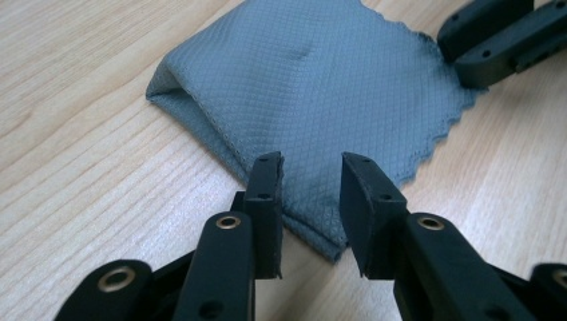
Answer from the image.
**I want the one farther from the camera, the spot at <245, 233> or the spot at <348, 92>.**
spot at <348, 92>

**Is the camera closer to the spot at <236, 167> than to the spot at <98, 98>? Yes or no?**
yes

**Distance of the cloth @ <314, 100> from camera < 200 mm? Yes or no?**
yes

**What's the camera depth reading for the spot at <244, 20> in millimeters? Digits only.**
138

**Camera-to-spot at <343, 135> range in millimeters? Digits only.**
114

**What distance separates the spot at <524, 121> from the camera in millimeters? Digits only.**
137

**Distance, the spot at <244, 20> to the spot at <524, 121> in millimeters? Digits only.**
142

